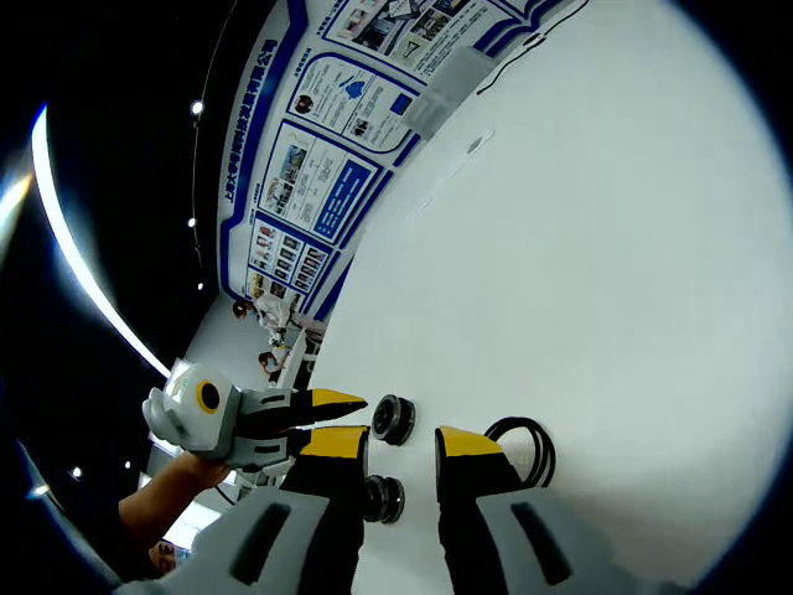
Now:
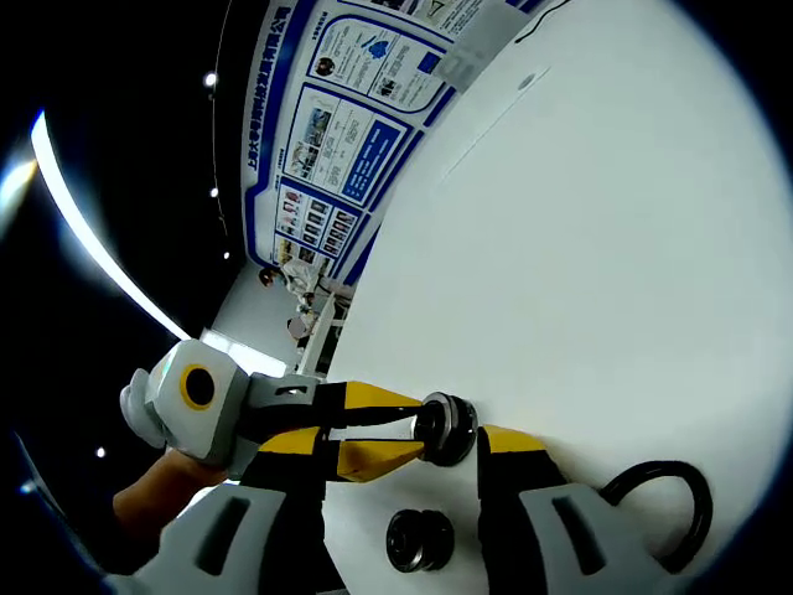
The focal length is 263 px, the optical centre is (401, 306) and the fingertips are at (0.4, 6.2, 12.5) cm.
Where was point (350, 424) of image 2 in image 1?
[317, 420]
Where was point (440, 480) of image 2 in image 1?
[389, 455]
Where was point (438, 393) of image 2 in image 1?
[389, 395]
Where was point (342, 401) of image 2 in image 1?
[310, 402]
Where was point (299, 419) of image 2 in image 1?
[282, 418]
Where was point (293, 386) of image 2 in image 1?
[274, 395]
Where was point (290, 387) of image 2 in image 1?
[272, 396]
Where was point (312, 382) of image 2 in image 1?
[288, 392]
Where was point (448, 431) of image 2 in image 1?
[395, 421]
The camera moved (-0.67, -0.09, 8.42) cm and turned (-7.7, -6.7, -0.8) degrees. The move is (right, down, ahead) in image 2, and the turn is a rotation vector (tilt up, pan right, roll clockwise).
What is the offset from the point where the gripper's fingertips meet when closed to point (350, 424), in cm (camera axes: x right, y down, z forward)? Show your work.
In image 1: (317, 420)
Lens distortion: too large to triangulate
Depth ≈ 15.0 cm
Right of the camera ≈ -3.2 cm
Down from the camera ≈ 7.3 cm
Offset = (right, down, depth) − fingertips = (-3.2, 7.3, 15.0) − (0.4, 6.2, 12.5) = (-3.6, 1.1, 2.5) cm
Between the fingers? no
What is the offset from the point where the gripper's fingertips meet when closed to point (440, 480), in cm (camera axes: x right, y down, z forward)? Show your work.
In image 1: (389, 455)
Lens distortion: noticeable, but triangulation still works here
Corrected for the turn = (389, 455) rotated by (7.7, 6.7, 0.8) degrees = (418, 412)
Parallax in y = 412 − 480 = -68 px
Pixels from centre = 412 − 306 = 106 px
Depth = (focal length × move down − pixels from centre × move ahead) ÷ parallax = (263 × (-0.09) − 106 × 8.42) ÷ (-68) = (-23.67 − 892.52) ÷ (-68) = -916.19 ÷ (-68) = 13.5 cm
Right of the camera ≈ 2.4 cm
Down from the camera ≈ 10.7 cm
Offset = (right, down, depth) − fingertips = (2.4, 10.7, 13.5) − (0.4, 6.2, 12.5) = (2.0, 4.5, 1.0) cm
Between the fingers? no
